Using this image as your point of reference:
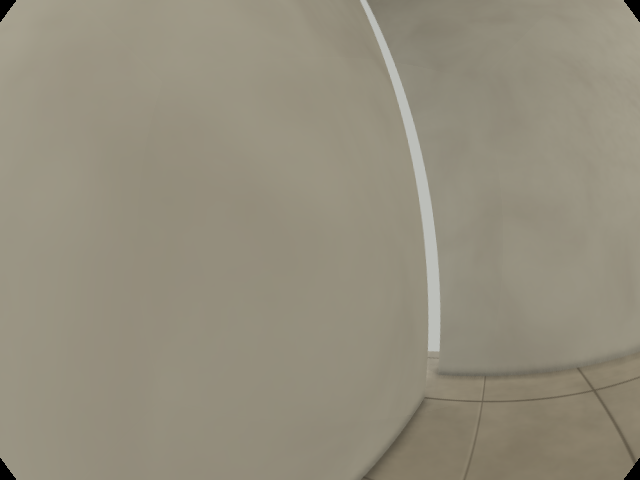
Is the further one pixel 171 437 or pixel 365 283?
pixel 365 283

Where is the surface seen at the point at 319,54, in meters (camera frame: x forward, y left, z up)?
(0.364, 0.001, 0.372)

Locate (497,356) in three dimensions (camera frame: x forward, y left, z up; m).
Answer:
(0.608, -0.655, -0.430)

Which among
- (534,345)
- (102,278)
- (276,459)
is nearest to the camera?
(102,278)

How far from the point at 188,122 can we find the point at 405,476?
25.75 inches

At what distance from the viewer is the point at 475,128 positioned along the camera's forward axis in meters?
0.740

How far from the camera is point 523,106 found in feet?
1.921

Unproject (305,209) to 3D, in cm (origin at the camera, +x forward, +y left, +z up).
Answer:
(27.3, 1.7, 3.6)

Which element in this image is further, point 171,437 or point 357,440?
point 357,440

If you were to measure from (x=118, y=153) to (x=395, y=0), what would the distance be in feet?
6.686

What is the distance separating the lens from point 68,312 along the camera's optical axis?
8.1 cm

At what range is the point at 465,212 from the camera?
0.767 metres

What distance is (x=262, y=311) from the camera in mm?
207

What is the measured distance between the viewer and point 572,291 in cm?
45.1

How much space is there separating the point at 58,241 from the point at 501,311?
1.023 metres

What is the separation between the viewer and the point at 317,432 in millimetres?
230

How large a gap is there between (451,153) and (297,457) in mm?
1046

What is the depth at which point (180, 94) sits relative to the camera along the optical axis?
159 millimetres

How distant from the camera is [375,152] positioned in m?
0.473

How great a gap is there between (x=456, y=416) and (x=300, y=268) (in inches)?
25.27

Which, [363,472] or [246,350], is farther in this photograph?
[363,472]

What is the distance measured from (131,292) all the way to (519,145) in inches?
43.58

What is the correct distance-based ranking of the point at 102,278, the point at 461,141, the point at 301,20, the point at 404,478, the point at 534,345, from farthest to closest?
the point at 461,141
the point at 534,345
the point at 301,20
the point at 404,478
the point at 102,278
